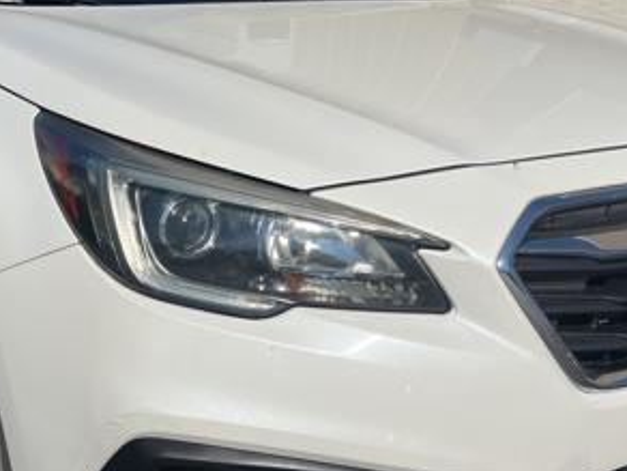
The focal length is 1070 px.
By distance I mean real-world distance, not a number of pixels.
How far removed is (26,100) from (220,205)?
44cm

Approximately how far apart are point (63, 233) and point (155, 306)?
0.66ft

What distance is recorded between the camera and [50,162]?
1.65m

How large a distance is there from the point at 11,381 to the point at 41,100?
46cm

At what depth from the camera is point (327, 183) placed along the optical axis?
1.57 metres

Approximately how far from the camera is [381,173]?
1.59m

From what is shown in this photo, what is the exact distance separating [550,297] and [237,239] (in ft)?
1.57

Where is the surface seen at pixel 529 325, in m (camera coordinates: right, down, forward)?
(0.31, 0.13, 1.58)

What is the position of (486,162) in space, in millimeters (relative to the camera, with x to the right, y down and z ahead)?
(262, -111, 1652)

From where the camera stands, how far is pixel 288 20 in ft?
7.98

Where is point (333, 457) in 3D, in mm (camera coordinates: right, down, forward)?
(28, 313, 1521)

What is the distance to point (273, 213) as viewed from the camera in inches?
61.2

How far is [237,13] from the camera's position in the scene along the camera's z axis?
2.45 metres

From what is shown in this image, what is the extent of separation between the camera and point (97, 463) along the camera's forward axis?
157cm

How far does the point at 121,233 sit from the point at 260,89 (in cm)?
38

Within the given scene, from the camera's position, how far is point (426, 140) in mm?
1671

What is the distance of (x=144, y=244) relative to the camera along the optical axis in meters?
1.55
